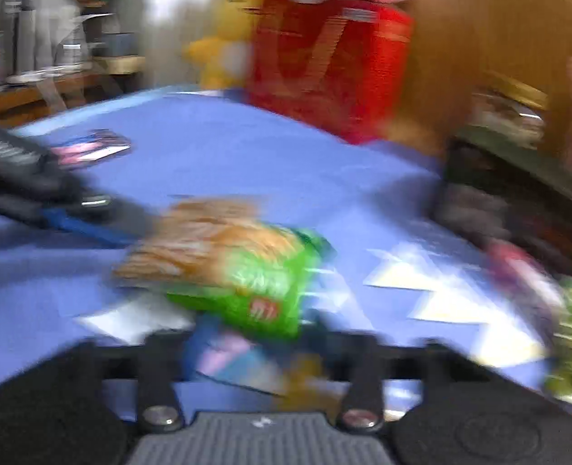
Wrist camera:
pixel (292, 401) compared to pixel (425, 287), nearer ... Pixel (292, 401)
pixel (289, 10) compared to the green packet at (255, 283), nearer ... The green packet at (255, 283)
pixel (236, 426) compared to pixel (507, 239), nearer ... Pixel (236, 426)
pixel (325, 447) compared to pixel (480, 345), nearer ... Pixel (325, 447)
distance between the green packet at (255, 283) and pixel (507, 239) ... 0.212 meters
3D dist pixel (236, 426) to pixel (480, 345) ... 0.179 meters
